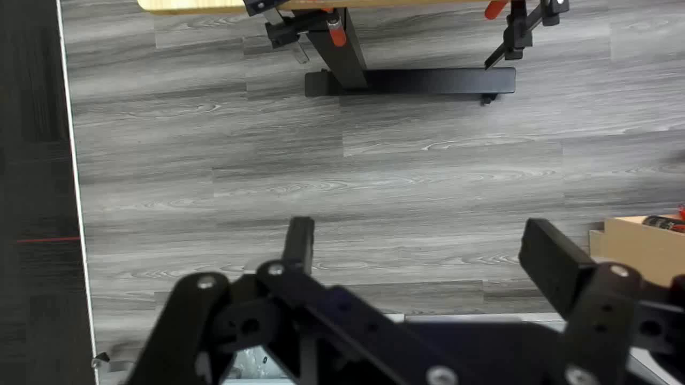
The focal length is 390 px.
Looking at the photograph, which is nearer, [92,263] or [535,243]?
[535,243]

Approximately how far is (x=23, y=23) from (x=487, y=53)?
1796mm

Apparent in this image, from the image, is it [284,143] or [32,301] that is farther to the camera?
[32,301]

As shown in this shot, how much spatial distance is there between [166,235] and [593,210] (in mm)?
1551

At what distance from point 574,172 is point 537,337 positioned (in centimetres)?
143.3

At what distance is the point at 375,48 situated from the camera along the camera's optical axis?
137.9 centimetres

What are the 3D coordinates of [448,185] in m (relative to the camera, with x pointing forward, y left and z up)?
(1.382, -0.365, 0.029)

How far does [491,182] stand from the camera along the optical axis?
1.36 meters

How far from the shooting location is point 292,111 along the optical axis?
1.44m

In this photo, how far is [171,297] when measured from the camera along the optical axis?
10.2 cm

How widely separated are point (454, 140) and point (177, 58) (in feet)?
3.52

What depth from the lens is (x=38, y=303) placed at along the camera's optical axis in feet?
5.36

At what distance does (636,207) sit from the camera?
1302 mm

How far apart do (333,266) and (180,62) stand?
3.150ft

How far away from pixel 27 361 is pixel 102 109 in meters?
1.11

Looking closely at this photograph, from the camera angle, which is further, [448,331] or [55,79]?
[55,79]

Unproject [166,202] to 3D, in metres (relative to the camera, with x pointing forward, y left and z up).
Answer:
(1.532, 0.695, -0.034)

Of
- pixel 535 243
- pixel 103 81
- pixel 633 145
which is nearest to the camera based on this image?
pixel 535 243

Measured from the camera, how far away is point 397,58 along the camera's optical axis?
4.498 feet

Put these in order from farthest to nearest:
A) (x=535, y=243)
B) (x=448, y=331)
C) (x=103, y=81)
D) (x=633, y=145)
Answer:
(x=103, y=81) > (x=633, y=145) > (x=535, y=243) > (x=448, y=331)

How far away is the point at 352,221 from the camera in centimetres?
143.6

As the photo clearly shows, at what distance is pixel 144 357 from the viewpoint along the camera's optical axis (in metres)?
0.08

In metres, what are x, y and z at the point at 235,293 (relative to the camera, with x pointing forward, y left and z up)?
(0.112, 0.031, -0.028)
